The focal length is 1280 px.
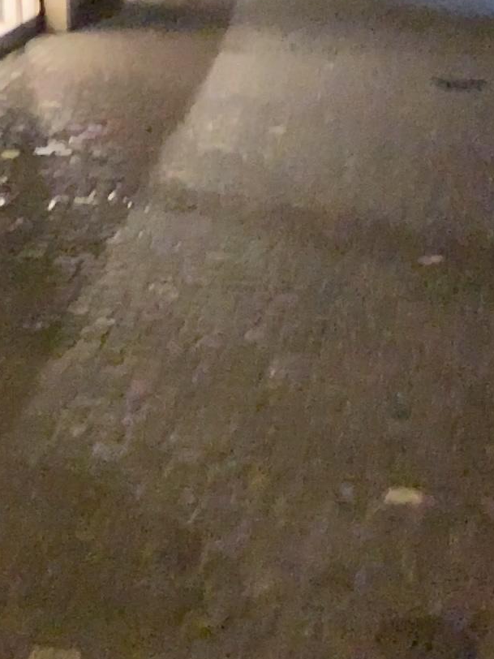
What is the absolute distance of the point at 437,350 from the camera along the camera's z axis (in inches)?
155

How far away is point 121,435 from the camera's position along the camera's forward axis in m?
3.27

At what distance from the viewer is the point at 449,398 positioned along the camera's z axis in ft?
11.7

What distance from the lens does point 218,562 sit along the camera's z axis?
106 inches

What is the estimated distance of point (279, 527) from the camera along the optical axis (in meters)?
2.84

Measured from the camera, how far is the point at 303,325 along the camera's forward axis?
408 cm

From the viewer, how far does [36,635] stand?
7.87 ft

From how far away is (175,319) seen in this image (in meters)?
4.08
